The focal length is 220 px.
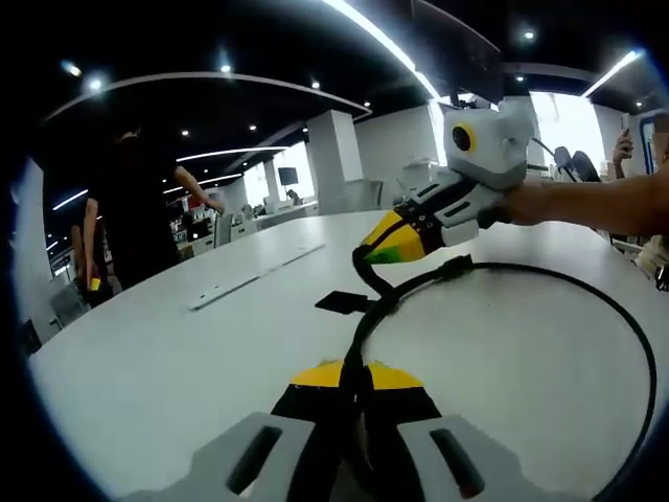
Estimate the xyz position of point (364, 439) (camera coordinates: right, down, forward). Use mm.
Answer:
(7, 84, 77)

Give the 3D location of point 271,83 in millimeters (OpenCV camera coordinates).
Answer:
(-1038, -2305, 2105)

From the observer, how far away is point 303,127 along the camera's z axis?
4.393m

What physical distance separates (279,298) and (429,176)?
212.5 cm

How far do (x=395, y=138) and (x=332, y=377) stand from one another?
5.068 m

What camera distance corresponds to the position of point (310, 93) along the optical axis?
9.949 ft

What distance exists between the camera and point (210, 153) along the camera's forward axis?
399.3cm

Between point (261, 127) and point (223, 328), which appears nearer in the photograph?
point (223, 328)

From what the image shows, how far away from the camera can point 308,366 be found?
5.37 inches

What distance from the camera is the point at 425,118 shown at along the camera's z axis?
3.759 m

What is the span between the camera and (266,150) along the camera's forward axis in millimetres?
5084

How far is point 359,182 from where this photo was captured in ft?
6.224

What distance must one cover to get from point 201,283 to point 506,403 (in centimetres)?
47.0

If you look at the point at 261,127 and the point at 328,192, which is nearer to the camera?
the point at 328,192

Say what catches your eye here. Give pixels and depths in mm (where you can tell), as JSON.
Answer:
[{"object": "dark ceiling", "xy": [261, 42]}, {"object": "wide white desk", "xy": [157, 356]}, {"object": "black Velcro strip", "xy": [342, 301], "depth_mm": 217}]

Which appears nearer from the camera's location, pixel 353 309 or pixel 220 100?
pixel 353 309

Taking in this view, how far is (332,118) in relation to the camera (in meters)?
3.786

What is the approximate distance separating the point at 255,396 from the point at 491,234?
0.393 meters
